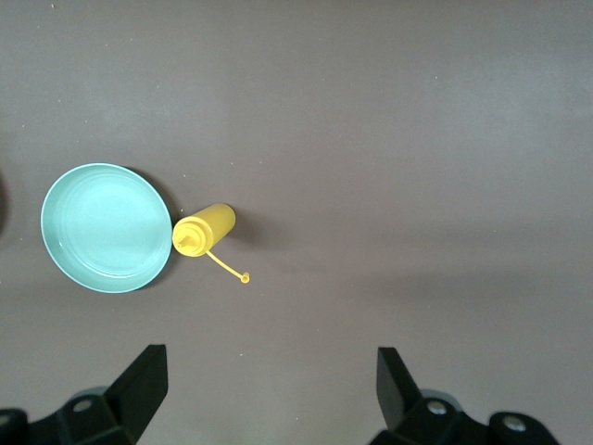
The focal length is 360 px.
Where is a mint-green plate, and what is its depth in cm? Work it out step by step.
Location: (106, 220)
Edges: (106, 164), (106, 291)
Size in the image = 291 - 164 = 127 px
Real size ≈ 19.6 cm
Distance = focal length × real size / size in the image = 360 × 19.6 / 127 = 55.6 cm
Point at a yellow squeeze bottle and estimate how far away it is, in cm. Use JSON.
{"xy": [196, 234], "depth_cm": 40.2}
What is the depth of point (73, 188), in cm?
53.6
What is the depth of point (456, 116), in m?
0.512
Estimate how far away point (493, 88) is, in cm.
50.3
